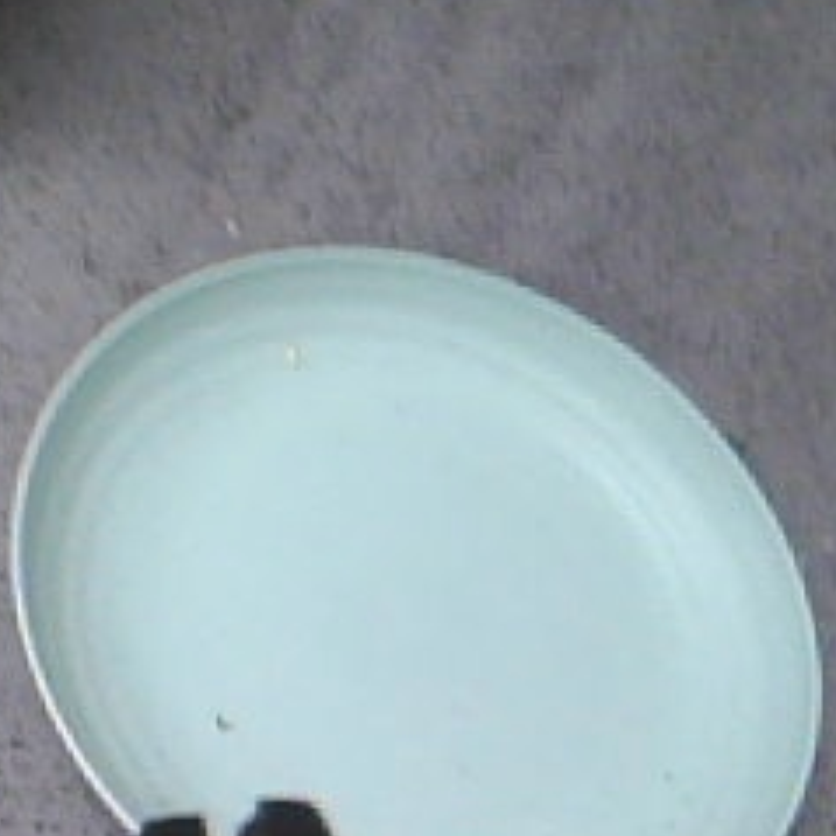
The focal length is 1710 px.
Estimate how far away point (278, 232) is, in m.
0.50
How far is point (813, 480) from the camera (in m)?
0.50
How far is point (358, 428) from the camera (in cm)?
46.0
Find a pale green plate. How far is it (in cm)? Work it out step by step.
Pixel: (379, 547)
Opposite edges: (46, 407), (798, 803)
Size in the image = √((798 - 46)² + (803 - 407)²) = 850 px
Actual size ≈ 20.1 cm
Depth = focal length × actual size / size in the image = 1710 × 20.1 / 850 = 40.4 cm
